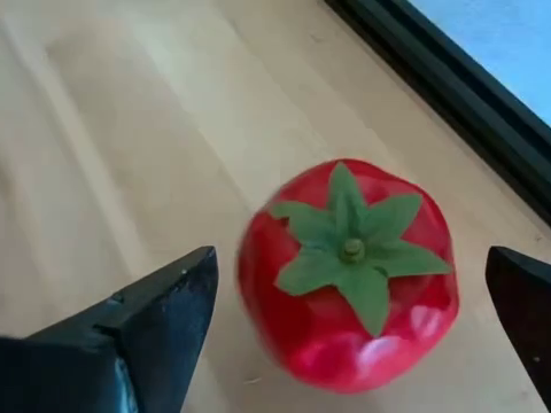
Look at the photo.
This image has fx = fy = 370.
1. Is the dark frame rail seen at x=501, y=126 positioned to the left or right of the gripper in this frame?
right
2. Ignoring left-right and up-down, how far ahead of the fingers along the gripper's axis is the dark frame rail seen at x=501, y=126? Report lengths in cm.
about 6.0 cm
